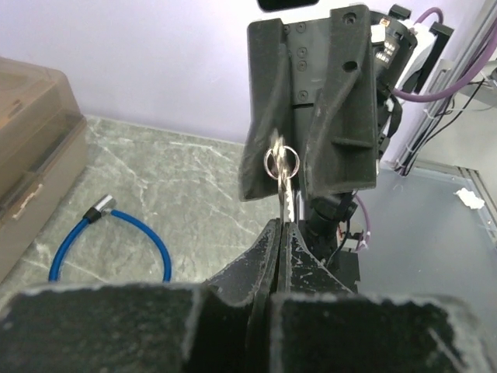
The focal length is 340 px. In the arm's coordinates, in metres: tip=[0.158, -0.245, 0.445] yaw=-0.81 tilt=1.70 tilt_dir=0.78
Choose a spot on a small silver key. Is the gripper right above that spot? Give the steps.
Small silver key: pixel (284, 194)
Where the gripper would land: below the image
Gap right in the image ≈ -0.001 m
Gap up in the image ≈ 0.019 m
Image right, in the arm's axes = (cos(yaw), sin(yaw)) = (cos(-0.81), sin(-0.81)) = (0.689, -0.724)
Image up, in the arm's axes = (-sin(yaw), cos(yaw)) = (0.724, 0.689)
Move = gap right · image right + gap up · image up = -0.001 · (0.689, -0.724) + 0.019 · (0.724, 0.689) = (0.013, 0.014) m
New position = tip + move = (0.158, -0.245) + (0.013, 0.014) = (0.171, -0.231) m
Distance to move = √(0.013² + 0.014²) = 0.019 m
Lined up (within 0.02 m)? 0.019 < 0.02, so yes
